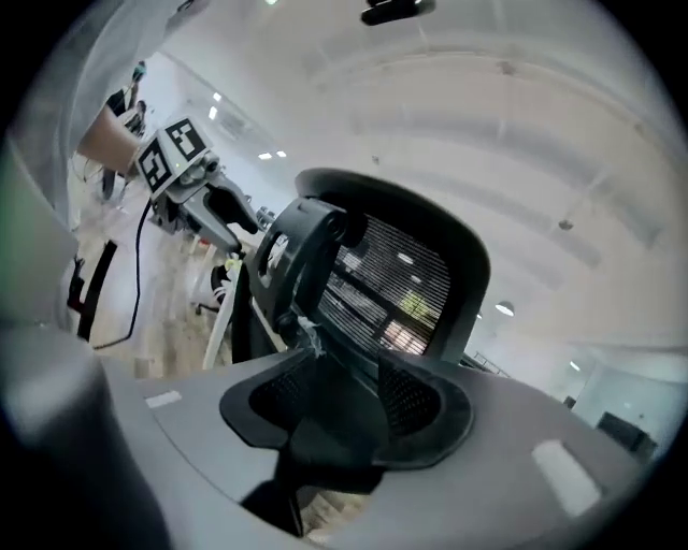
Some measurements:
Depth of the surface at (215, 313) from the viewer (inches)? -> 47.4
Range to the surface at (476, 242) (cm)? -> 10.4
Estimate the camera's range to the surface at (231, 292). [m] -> 0.748
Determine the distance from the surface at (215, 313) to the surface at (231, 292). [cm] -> 77.2
